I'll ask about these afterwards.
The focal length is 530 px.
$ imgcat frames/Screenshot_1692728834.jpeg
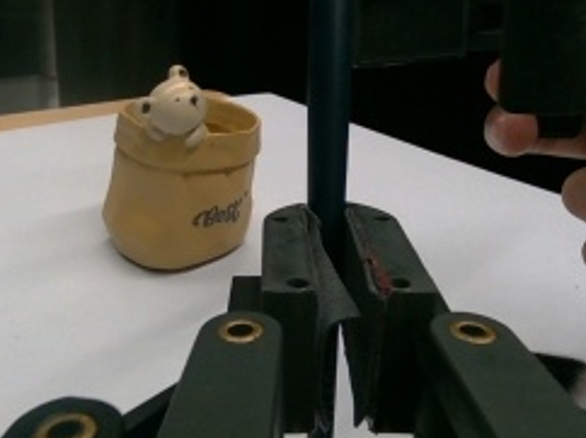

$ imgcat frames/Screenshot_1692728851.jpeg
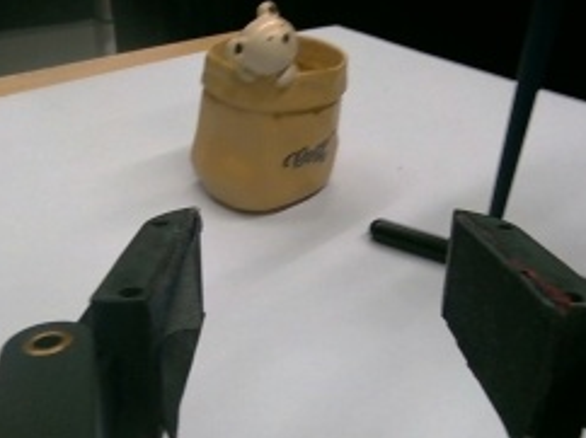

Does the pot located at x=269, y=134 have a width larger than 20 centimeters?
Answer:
nope
